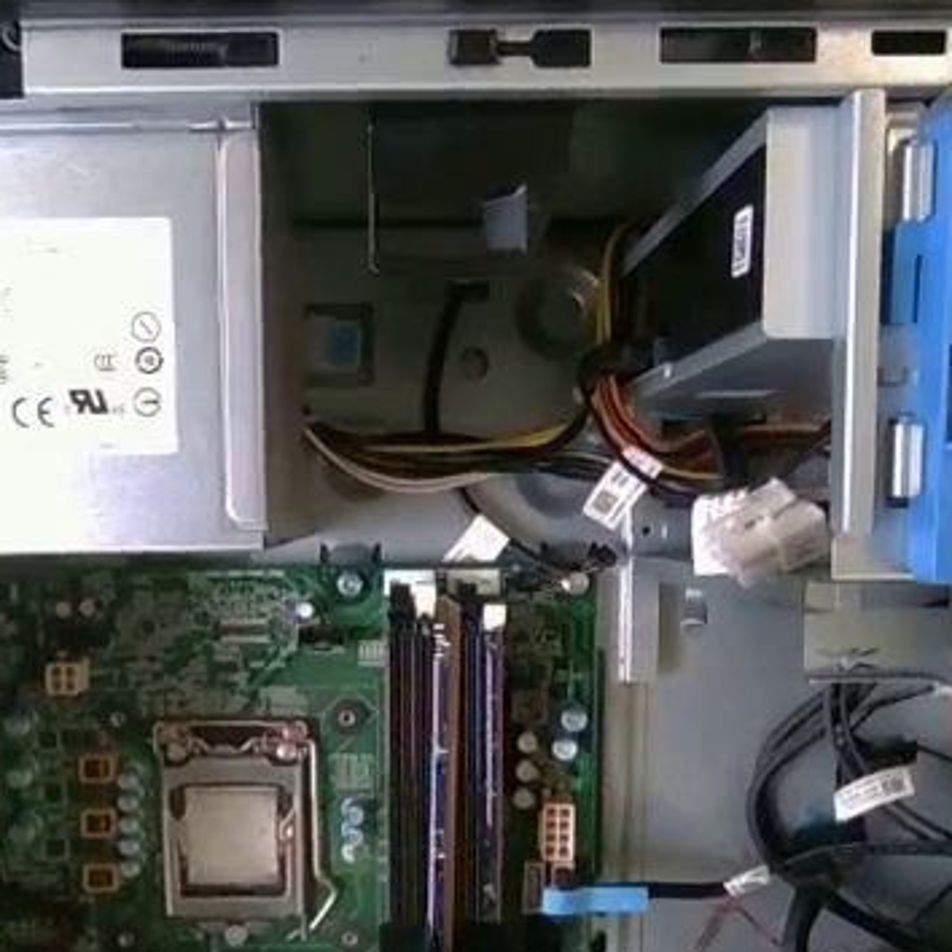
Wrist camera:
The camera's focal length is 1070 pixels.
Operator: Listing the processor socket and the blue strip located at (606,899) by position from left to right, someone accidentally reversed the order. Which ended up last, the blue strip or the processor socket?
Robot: The processor socket.
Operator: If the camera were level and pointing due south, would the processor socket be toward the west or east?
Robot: East.
